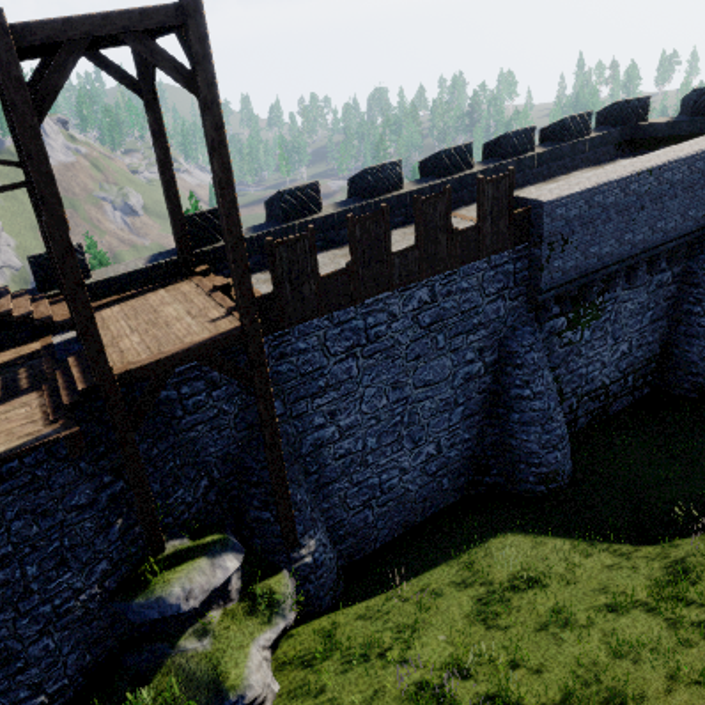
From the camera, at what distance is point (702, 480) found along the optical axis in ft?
59.3

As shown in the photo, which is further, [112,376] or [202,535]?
[202,535]

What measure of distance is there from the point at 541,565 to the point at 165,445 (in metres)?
10.3

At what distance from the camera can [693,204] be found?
19.2 meters

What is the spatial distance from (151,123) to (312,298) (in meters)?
5.48

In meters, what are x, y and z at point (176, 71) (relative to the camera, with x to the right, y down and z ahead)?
(-2.88, -4.59, 8.61)

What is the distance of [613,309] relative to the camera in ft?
65.3

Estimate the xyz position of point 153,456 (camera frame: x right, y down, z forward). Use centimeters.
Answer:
(-435, 222, 1196)

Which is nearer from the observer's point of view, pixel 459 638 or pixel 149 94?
pixel 149 94

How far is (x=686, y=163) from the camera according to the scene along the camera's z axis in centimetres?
1820

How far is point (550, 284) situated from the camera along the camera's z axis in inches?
664

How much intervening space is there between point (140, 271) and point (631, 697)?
13835mm

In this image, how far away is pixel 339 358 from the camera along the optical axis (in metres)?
14.3

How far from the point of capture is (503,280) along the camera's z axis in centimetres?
1654

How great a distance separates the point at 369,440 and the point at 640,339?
11292 mm

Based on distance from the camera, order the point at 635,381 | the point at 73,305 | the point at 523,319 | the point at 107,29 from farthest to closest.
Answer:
the point at 635,381, the point at 523,319, the point at 73,305, the point at 107,29

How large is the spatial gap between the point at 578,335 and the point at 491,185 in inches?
270

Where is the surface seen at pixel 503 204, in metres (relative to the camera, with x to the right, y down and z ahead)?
(3.87, -3.95, 15.37)

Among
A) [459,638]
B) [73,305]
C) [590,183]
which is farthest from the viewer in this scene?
[590,183]

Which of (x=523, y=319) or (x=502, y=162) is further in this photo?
(x=502, y=162)

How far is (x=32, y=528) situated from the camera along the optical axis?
10.2 meters

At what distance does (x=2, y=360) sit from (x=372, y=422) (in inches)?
373

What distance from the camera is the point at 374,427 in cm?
1589
